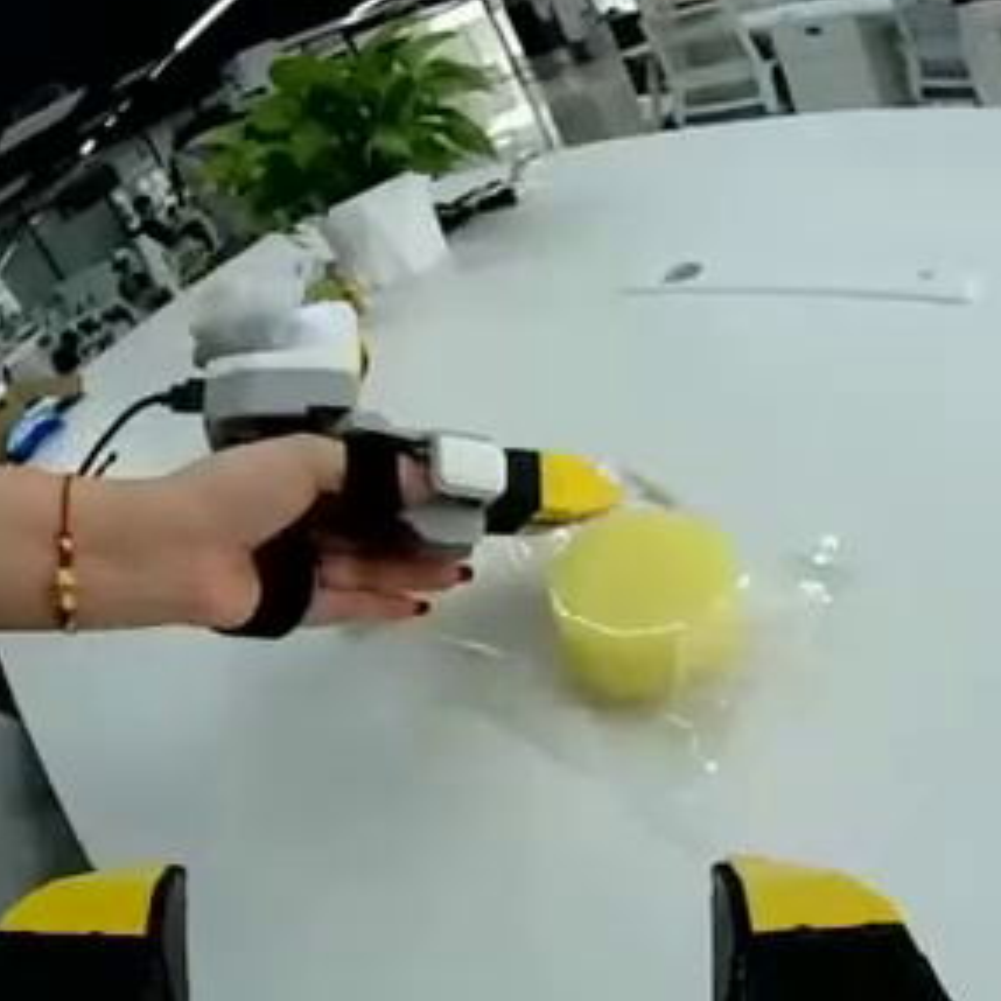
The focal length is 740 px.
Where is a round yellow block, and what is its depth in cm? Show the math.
Pixel: (645, 600)
Opposite edges: (558, 628), (744, 577)
Apparent span = √((744 - 558)² + (628 - 577)²) = 193 px
Actual span ≈ 7.4 cm
Depth = focal length × actual span / apparent span = 740 × 7.4 / 193 = 28.4 cm
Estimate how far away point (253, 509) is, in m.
0.268
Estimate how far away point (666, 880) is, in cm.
21.9
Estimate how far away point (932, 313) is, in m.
0.382
